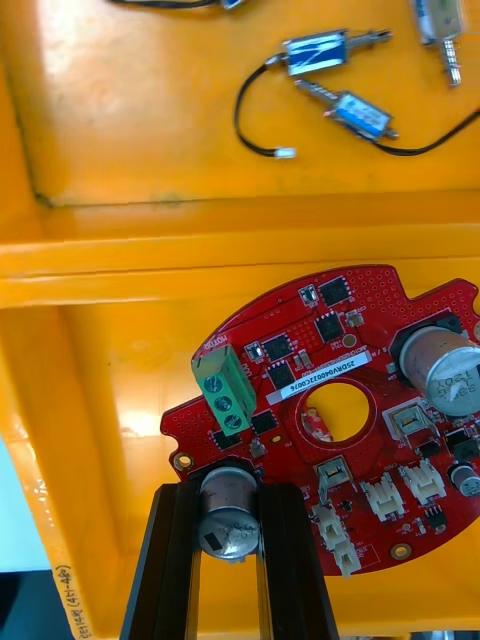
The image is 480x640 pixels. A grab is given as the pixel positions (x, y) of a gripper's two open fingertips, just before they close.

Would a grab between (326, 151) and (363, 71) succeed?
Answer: Yes

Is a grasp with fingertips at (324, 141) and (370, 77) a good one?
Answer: Yes

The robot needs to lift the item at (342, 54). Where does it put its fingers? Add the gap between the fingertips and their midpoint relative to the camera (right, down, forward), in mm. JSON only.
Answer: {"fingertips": [[321, 140], [366, 75]], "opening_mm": 37, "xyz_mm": [60, -107, 206]}

